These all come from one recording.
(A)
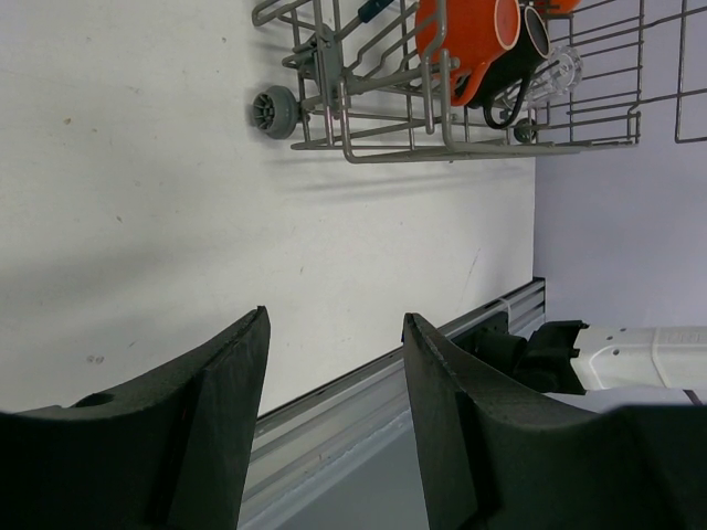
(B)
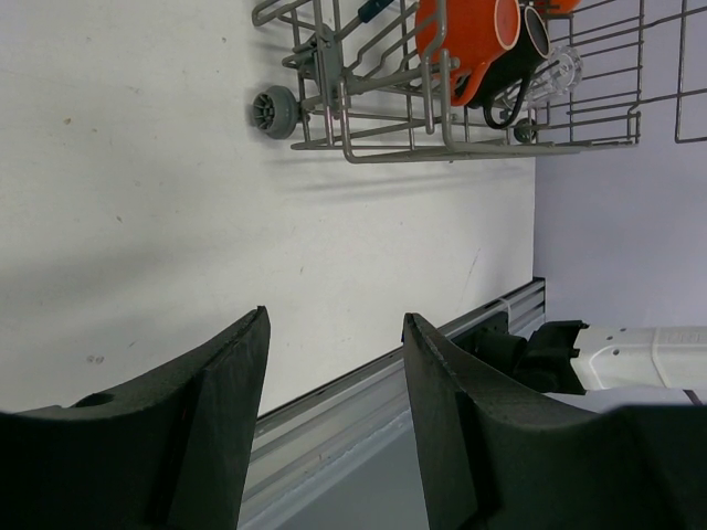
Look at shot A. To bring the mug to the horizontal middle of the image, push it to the left.
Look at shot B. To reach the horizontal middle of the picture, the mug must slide left.
